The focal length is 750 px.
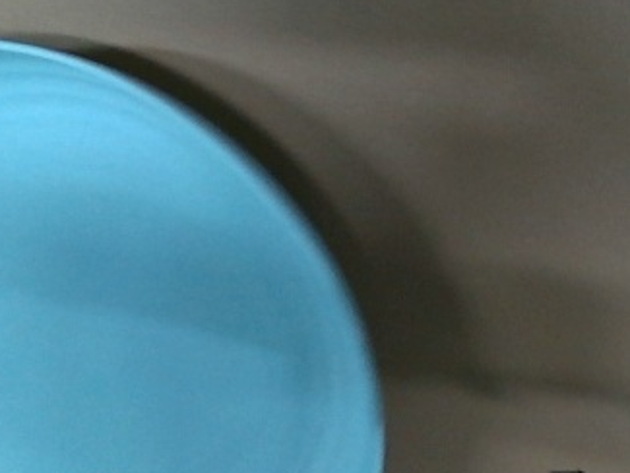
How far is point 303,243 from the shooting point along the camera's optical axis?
7.91 inches

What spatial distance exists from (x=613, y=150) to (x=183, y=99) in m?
0.114

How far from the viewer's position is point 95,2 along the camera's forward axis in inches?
8.11

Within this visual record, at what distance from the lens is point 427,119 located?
0.187m

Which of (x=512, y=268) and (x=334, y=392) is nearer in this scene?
(x=512, y=268)

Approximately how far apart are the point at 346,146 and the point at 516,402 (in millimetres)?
87

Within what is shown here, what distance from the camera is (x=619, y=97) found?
0.169m

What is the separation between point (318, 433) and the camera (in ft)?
0.754

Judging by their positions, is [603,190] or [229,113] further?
[229,113]

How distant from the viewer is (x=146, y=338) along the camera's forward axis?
0.241 m

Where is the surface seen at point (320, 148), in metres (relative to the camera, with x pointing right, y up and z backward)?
(0.002, 0.024, -0.200)

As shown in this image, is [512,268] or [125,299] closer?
[512,268]

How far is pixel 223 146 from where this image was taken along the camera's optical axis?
0.198 m

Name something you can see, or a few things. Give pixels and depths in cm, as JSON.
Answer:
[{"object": "blue plate", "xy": [68, 346], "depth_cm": 25.3}]

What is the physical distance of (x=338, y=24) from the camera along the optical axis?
18.5 cm

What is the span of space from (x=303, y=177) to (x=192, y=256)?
0.043 meters

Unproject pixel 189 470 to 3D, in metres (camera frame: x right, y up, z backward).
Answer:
(-0.041, -0.077, -0.255)

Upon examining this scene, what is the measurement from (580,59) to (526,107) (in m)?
0.017
